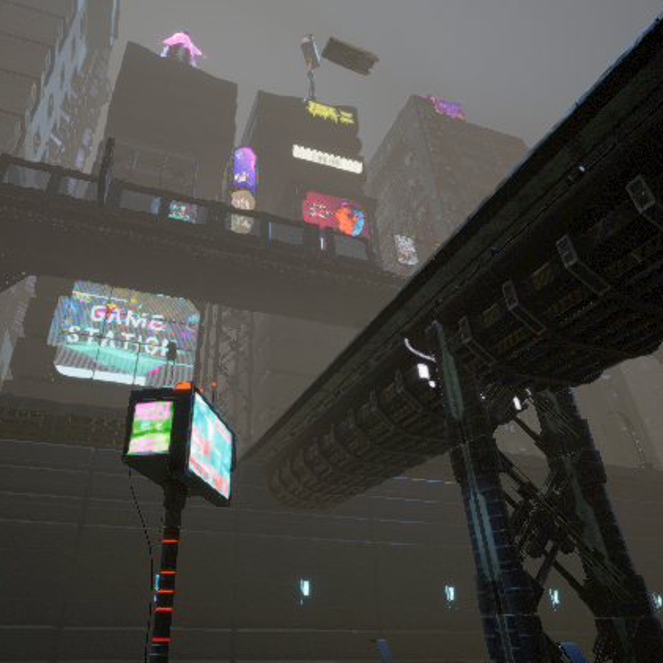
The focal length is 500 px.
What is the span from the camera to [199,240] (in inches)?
1063

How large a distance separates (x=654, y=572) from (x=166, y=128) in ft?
154

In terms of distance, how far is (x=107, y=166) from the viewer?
23498 mm

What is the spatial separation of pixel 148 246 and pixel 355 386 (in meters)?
16.7

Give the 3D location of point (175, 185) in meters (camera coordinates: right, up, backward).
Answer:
(-14.02, 13.17, -42.82)

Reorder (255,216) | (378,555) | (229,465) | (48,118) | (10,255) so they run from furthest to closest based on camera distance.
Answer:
(48,118), (255,216), (10,255), (378,555), (229,465)

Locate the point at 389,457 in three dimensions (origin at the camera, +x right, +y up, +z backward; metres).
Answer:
(1.64, -3.72, -15.83)

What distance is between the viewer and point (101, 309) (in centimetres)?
3316

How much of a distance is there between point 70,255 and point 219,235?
330 inches

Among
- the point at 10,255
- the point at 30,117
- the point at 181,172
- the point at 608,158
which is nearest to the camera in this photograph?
the point at 608,158

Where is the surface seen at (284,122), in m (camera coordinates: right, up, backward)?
(-5.15, 22.28, -51.69)

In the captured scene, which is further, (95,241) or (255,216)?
(255,216)

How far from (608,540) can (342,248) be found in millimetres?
37711

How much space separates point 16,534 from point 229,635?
27.6ft

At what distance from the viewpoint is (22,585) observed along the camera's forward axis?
16.7m

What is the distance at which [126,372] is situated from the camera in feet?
105

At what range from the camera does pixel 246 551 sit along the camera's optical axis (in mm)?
20196

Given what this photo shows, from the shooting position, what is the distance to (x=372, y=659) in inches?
813

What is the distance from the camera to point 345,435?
51.1ft

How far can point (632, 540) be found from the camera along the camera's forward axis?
28.7 metres

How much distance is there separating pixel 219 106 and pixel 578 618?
48.3m

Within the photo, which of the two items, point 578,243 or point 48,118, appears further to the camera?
point 48,118

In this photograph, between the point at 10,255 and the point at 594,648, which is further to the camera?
the point at 10,255
